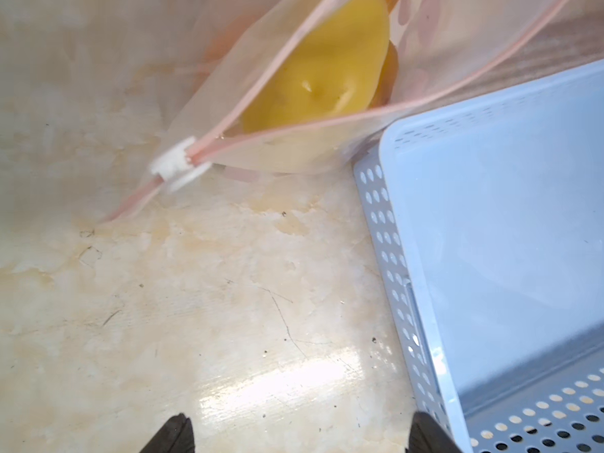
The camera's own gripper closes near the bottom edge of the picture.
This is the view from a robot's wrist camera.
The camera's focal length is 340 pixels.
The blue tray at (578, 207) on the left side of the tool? no
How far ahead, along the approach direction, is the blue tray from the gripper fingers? 24.4 centimeters
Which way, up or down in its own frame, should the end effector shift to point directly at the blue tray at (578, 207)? down
